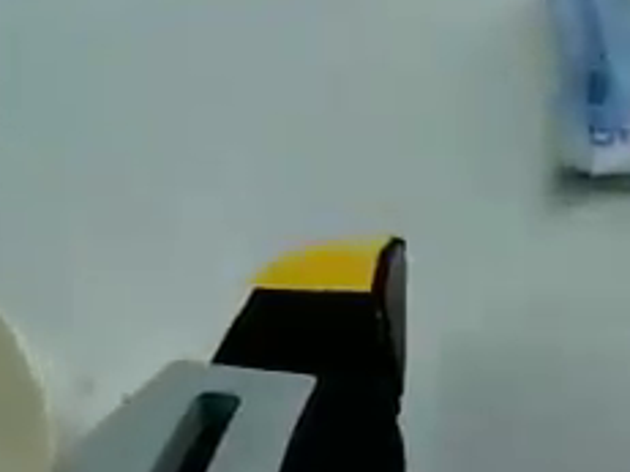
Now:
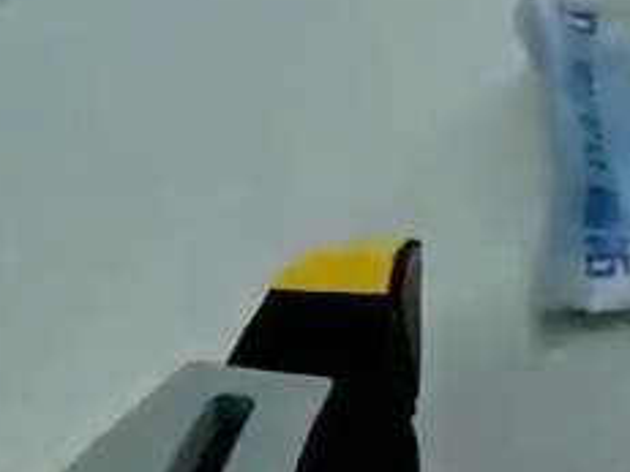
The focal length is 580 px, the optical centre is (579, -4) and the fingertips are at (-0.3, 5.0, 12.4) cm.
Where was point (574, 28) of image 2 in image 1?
out of view
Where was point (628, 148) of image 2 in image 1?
[624, 45]
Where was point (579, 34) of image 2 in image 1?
out of view
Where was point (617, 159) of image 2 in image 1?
[614, 54]
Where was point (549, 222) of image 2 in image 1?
[554, 105]
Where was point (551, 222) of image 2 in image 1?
[556, 105]
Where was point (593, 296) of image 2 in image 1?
[595, 161]
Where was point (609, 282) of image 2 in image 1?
[608, 150]
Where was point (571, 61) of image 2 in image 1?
out of view
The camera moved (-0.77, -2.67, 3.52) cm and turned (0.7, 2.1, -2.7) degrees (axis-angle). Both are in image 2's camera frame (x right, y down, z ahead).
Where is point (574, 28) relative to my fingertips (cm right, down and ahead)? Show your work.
In image 1: out of view, so can't triangulate
Depth by eye ≈ 19.2 cm
Right of the camera = (x - centre x) * depth / focal length = (574 - 579) * 19.2 / 580 = -0.2 cm
Down from the camera = (y - centre y) * depth / focal length = (28 - (-4)) * 19.2 / 580 = 1.1 cm
From the fingertips = (right, down, depth) - fingertips = (-0.2, 1.1, 19.2) - (-0.3, 5.0, 12.4) = (0.1, -3.9, 6.8) cm
Between the fingers? no
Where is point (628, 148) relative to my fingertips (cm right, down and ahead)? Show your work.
In image 1: (624, 45)
Lens distortion: small
Corrected for the turn = (624, 45) rotated by (-0.7, -2.1, 2.7) degrees = (600, 54)
Shift in y = 54 - 148 = -94 px
Pixels from centre = 54 - (-4) = 58 px
Depth = (focal length * move down - pixels from centre * move ahead) / shift = (580 * (-2.67) - 58 * 3.52) / (-94) = (-1548.6 - 204.16) / (-94) = -1752.76 / (-94) = 18.6 cm
Right of the camera = (x - centre x) * depth / focal length = (628 - 579) * 18.6 / 580 = 1.6 cm
Down from the camera = (y - centre y) * depth / focal length = (148 - (-4)) * 18.6 / 580 = 4.9 cm
From the fingertips = (right, down, depth) - fingertips = (1.6, 4.9, 18.6) - (-0.3, 5.0, 12.4) = (1.9, -0.1, 6.2) cm
Between the fingers? no
